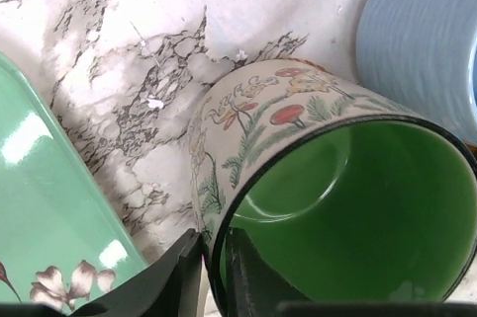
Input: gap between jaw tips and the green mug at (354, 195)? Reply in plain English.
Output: Distance from the fingertips to the green mug at (354, 195): 9.2 centimeters.
